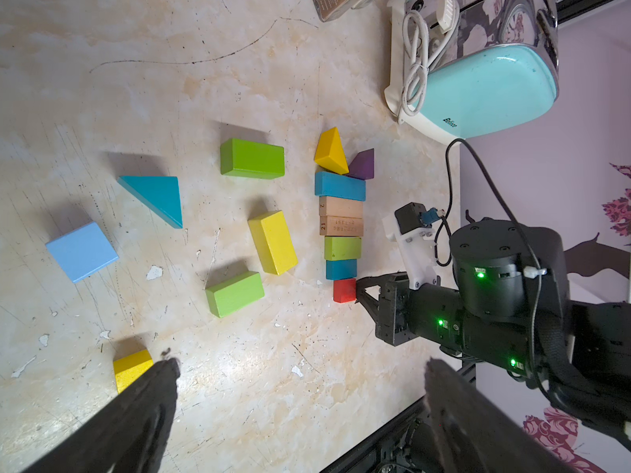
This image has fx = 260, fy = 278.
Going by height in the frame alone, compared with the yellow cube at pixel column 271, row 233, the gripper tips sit lower.
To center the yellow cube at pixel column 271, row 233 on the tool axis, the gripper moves 0.03 m left and 0.04 m down.
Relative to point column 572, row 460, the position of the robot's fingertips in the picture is higher.
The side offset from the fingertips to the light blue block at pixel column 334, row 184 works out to 0.05 m right.
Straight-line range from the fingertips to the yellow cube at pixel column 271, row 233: 0.19 m.
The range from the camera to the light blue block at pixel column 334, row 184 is 0.35 m.
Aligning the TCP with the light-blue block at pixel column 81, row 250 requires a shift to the left.
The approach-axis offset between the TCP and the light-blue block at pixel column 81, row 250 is 0.09 m.
